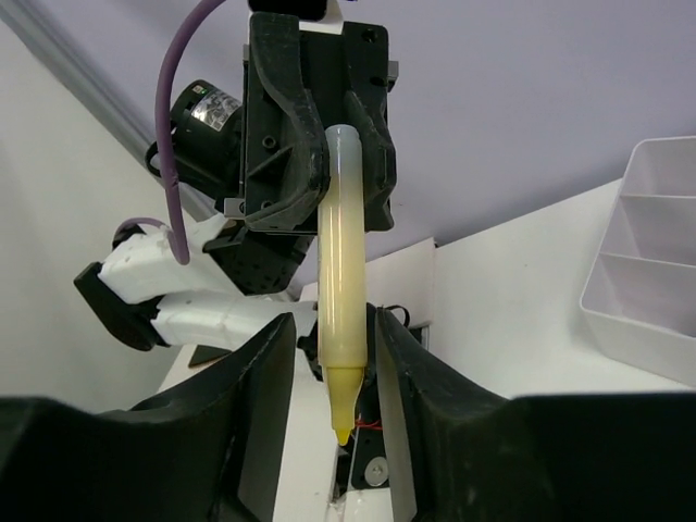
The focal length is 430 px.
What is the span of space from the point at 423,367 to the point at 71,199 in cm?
88.1

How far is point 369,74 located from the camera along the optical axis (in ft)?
0.63

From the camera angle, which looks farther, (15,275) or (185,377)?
(15,275)

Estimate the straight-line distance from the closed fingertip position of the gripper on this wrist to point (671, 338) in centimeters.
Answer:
29.0

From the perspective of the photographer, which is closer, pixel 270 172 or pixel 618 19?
pixel 270 172

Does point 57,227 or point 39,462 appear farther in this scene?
point 57,227

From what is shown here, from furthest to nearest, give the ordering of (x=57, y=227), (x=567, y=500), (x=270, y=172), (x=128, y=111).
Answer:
1. (x=57, y=227)
2. (x=128, y=111)
3. (x=270, y=172)
4. (x=567, y=500)

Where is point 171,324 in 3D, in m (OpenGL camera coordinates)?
(-0.197, -0.067, -0.471)

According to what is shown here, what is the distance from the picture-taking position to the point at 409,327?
22.71 inches

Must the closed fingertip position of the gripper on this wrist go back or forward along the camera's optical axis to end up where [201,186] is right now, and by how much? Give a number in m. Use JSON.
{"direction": "forward", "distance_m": 0.152}

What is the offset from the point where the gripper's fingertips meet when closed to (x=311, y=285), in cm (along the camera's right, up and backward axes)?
(-6.8, -2.1, -66.4)

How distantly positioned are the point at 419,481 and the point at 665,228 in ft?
1.29

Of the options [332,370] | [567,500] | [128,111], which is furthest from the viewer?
[128,111]

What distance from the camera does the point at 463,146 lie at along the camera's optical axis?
581 mm

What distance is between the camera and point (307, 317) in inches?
17.19

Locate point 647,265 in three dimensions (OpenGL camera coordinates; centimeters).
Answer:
(23.7, -0.1, -33.8)

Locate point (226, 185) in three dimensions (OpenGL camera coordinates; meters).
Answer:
(-0.083, 0.053, -0.289)

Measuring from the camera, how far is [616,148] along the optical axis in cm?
54.7

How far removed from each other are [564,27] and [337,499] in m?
0.57

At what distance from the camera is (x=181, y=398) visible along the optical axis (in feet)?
0.25

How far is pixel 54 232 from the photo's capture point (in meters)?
0.83

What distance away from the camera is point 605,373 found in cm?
38.4

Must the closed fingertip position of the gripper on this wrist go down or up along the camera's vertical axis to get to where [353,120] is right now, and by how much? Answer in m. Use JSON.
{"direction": "up", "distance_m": 0.072}

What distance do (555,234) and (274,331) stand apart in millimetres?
509

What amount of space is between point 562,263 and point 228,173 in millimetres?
401

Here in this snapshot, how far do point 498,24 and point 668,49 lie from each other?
18.6 centimetres

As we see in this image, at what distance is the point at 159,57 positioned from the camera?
1.876 ft
